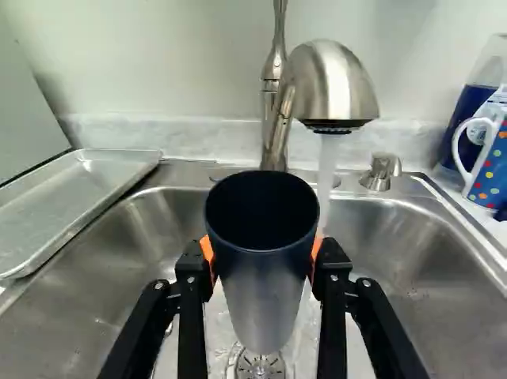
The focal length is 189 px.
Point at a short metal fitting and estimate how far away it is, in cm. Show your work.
Position in the image: (382, 172)
Edge pixels: (374, 190), (392, 154)
Size in the image = √((392 - 374)² + (190 - 154)²) = 40 px
Real size ≈ 6.9 cm
Depth = focal length · real size / size in the image = 189 · 6.9 / 40 = 32.6 cm
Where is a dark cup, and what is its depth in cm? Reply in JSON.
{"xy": [263, 287], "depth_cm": 11.3}
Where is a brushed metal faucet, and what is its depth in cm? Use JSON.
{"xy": [333, 84], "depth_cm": 11.2}
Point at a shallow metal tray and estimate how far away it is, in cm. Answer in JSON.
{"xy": [75, 200], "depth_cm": 32.7}
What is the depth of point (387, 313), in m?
0.100
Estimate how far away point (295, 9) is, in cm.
31.0
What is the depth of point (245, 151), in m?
0.437
